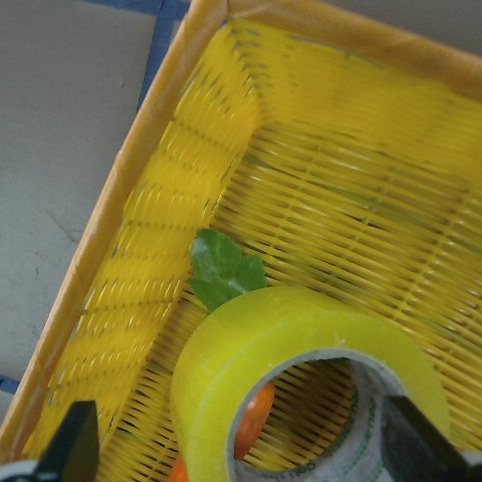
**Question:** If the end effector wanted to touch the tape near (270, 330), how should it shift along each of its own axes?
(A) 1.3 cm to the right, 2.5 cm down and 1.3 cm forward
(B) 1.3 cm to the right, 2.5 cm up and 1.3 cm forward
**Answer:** (B)

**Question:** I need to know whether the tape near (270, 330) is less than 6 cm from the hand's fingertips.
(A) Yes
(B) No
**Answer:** (A)

